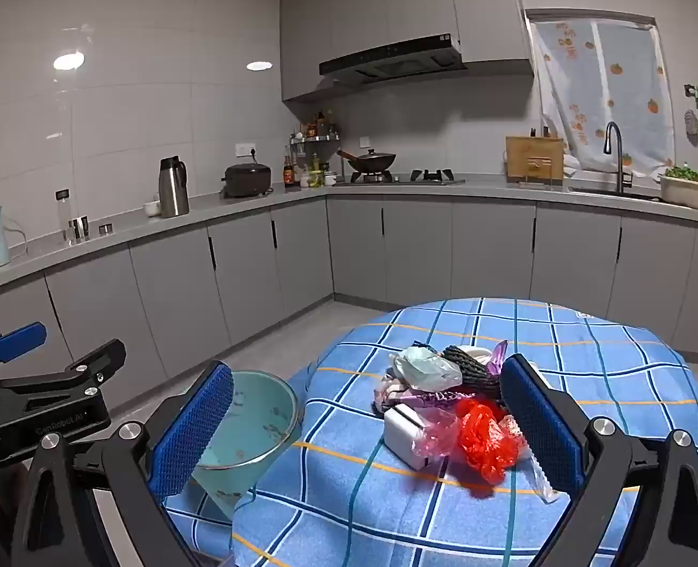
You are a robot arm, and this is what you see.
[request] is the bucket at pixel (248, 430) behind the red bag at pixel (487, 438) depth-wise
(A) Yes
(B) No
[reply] (A)
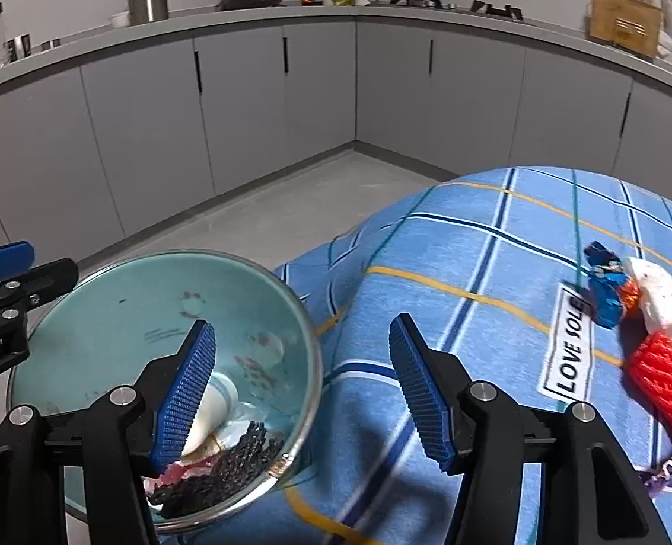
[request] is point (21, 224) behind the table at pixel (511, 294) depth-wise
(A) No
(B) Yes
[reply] (B)
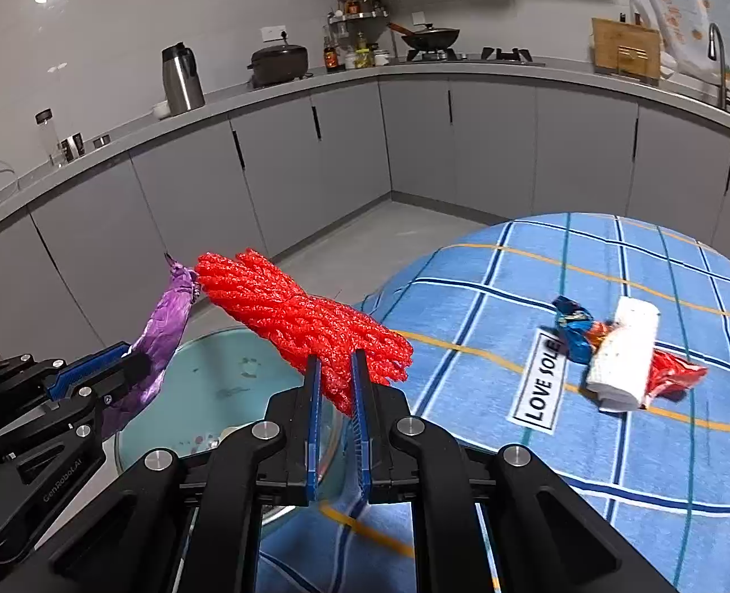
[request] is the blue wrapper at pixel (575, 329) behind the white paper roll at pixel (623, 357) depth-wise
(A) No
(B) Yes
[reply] (B)
